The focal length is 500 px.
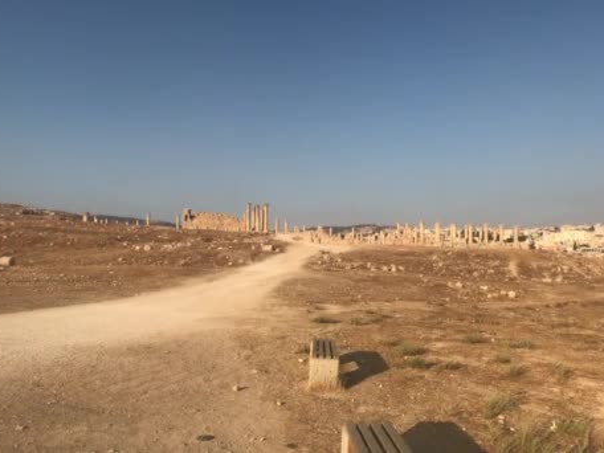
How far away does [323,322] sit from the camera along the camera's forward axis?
14688mm

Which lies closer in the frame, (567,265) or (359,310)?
(359,310)

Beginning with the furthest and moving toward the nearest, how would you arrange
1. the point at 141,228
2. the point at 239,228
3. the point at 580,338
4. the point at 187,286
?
the point at 239,228 → the point at 141,228 → the point at 187,286 → the point at 580,338

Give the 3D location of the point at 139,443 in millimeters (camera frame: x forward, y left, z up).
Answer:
(6392, 1997, -2683)

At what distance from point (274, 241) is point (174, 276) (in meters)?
23.1

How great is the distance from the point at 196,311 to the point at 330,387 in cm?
876

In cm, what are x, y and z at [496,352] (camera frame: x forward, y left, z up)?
(1096, -435, -284)

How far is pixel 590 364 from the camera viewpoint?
10102 millimetres

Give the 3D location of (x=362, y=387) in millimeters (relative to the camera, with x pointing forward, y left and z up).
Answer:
(8678, -1054, -2801)

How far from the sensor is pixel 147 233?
1992 inches

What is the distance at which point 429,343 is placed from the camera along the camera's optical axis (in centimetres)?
1201

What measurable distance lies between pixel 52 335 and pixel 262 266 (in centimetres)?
1902

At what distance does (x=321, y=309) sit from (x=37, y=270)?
17.4 meters

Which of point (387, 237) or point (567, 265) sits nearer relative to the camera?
point (567, 265)

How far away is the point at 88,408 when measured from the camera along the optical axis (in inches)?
296

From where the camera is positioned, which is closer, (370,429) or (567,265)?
(370,429)

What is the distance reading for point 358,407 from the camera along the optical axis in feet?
25.5

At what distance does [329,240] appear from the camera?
5708 centimetres

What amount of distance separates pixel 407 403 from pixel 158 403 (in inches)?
152

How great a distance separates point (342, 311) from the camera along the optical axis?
1696cm

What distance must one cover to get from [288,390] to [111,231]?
4581cm

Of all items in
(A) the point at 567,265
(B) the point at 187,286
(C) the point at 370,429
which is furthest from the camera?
(A) the point at 567,265

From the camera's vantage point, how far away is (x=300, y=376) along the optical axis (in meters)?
9.24
